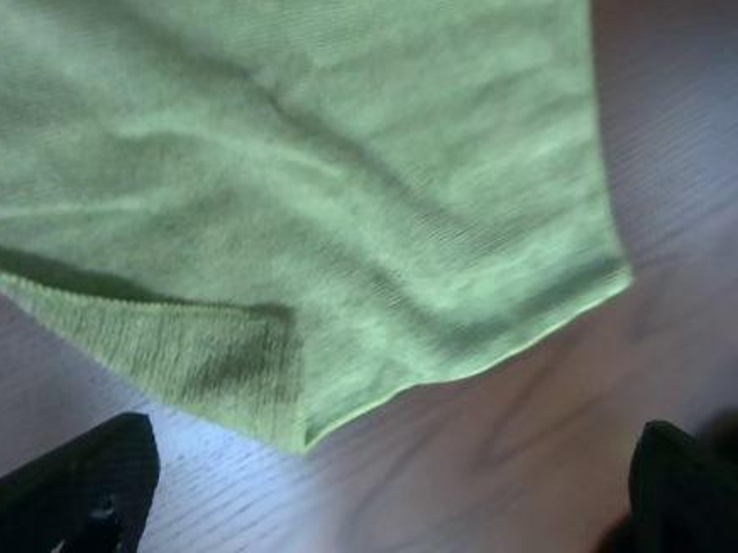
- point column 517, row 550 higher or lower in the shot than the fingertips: lower
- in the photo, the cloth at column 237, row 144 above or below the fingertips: above
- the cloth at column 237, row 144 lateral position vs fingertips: left 6.1 cm
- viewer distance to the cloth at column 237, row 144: 22.2 cm
